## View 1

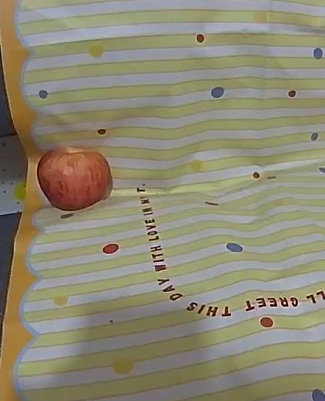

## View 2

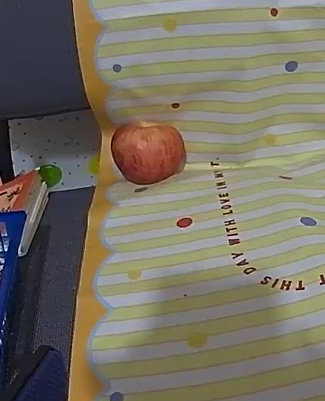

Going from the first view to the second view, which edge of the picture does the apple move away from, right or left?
left
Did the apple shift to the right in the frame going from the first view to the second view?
yes
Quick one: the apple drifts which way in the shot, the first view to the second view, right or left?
right
